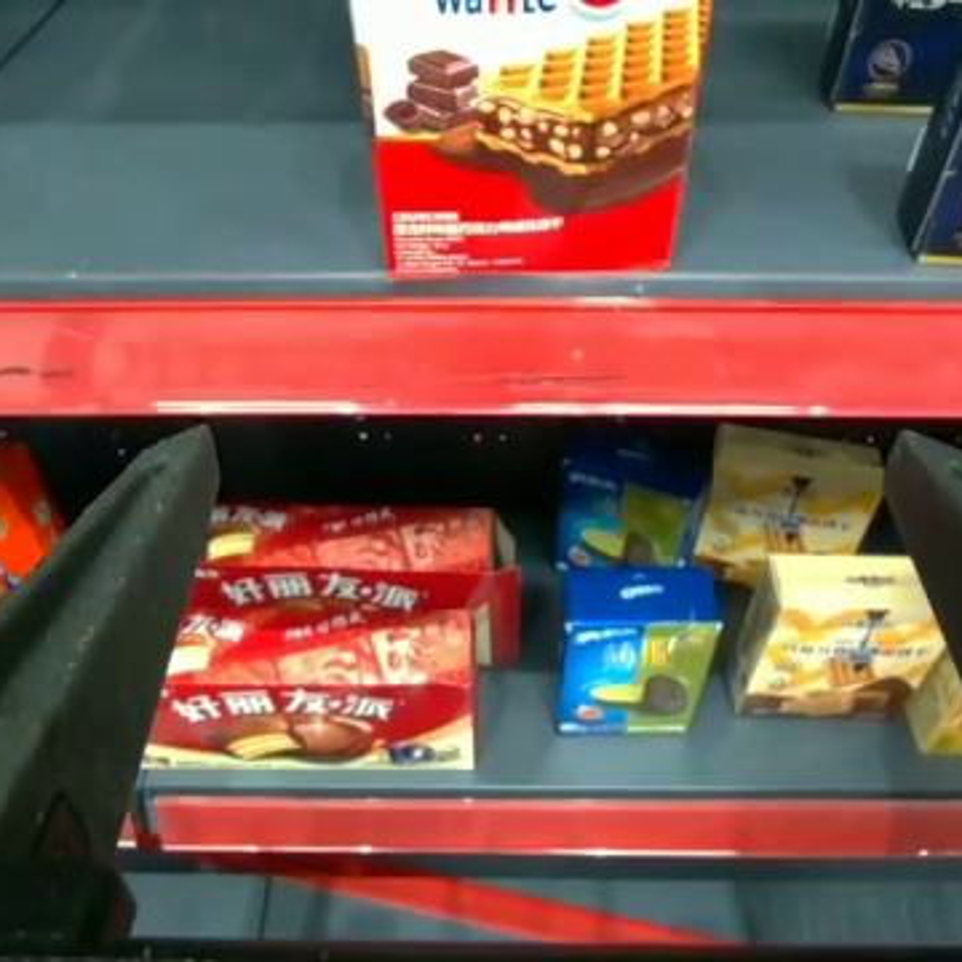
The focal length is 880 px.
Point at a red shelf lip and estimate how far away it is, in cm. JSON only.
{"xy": [447, 359], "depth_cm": 26.1}
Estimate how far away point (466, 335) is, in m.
0.258
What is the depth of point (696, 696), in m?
0.536
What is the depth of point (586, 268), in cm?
26.0
